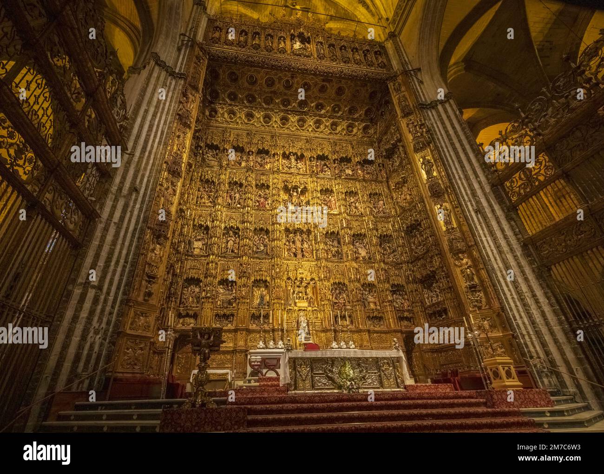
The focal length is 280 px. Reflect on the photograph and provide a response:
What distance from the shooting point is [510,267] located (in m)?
8.45

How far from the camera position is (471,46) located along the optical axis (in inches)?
582

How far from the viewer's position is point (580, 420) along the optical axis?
4648mm

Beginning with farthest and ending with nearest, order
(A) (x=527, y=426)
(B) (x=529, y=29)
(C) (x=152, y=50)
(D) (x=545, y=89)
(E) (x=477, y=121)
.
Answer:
(E) (x=477, y=121) > (B) (x=529, y=29) > (C) (x=152, y=50) > (D) (x=545, y=89) > (A) (x=527, y=426)

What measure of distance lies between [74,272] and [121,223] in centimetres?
173

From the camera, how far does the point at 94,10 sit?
6434mm

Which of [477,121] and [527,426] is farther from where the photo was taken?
[477,121]

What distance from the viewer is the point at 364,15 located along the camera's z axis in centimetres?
1827

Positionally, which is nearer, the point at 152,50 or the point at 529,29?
the point at 152,50

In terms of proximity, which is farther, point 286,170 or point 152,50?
point 286,170

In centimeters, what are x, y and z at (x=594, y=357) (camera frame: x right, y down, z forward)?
(699, 287, 671)

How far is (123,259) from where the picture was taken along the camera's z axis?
7.12 metres

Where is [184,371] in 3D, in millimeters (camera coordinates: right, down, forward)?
(-3972, 4539, 9508)

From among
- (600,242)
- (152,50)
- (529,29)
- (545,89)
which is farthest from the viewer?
(529,29)

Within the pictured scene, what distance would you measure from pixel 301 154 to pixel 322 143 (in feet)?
5.34

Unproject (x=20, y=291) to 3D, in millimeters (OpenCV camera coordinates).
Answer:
(-4638, 892, 4629)

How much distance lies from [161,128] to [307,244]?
7293mm

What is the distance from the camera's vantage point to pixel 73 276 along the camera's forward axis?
19.7 feet

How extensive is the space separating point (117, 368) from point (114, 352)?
1.16ft

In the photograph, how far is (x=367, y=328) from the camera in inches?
440

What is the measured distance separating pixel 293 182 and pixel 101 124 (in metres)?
8.66

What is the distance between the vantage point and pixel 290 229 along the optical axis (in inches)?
517

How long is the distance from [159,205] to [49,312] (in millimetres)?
4047
